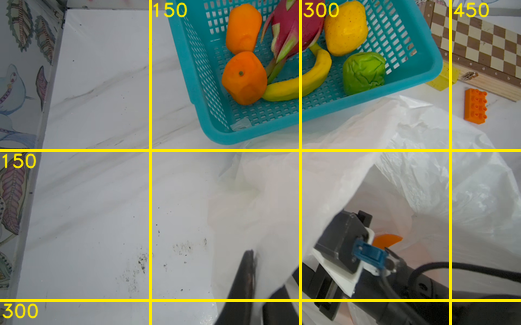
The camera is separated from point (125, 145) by 12.4 inches.
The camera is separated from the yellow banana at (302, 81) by 12.5 inches.
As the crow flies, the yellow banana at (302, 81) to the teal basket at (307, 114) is 4.5 inches.
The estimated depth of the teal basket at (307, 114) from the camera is 9.1 inches.
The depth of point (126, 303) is 10.7 inches.
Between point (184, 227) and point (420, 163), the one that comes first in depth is point (420, 163).
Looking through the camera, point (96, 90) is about 13.0 inches away.
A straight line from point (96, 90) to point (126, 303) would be 13.4 inches long.
